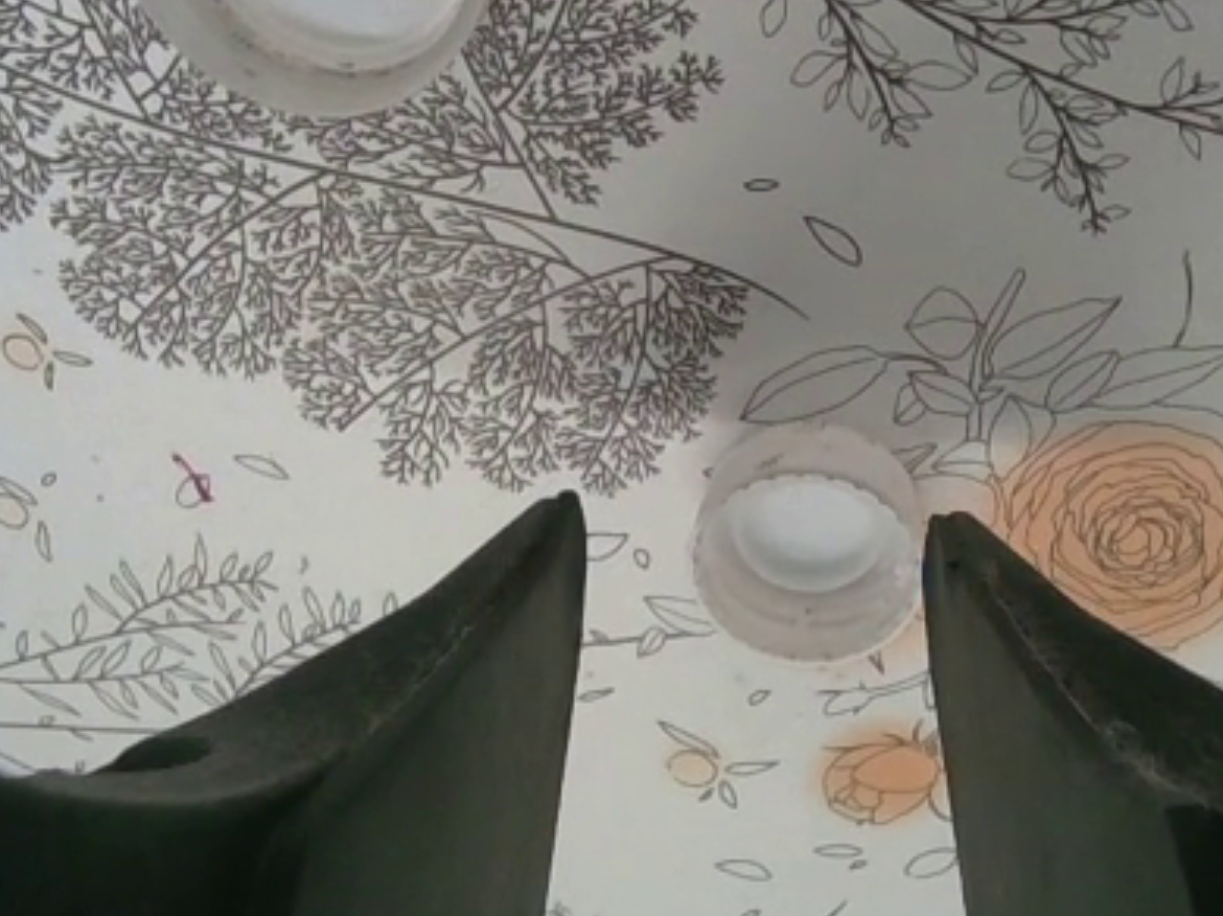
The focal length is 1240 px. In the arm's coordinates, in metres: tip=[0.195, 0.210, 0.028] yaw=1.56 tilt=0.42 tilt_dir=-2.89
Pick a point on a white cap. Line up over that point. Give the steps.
White cap: at (807, 537)
Where the gripper would land: (767, 477)
Gap right in the picture: about 0.005 m
Gap up in the picture: about -0.009 m
Picture right, in the arm's axes = (cos(yaw), sin(yaw)) = (cos(1.56), sin(1.56)) = (0.011, 1.000)
Picture up, in the arm's axes = (-sin(yaw), cos(yaw)) = (-1.000, 0.011)
Move = gap right * picture right + gap up * picture up = 0.005 * (0.011, 1.000) + (-0.009) * (-1.000, 0.011) = (0.009, 0.005) m
Goal = tip + move = (0.195, 0.210) + (0.009, 0.005) = (0.204, 0.215) m
Distance to move = sqrt(0.009^2 + 0.005^2) = 0.010 m
Already lined up (within 0.02 m)? 0.010 < 0.02, so yes
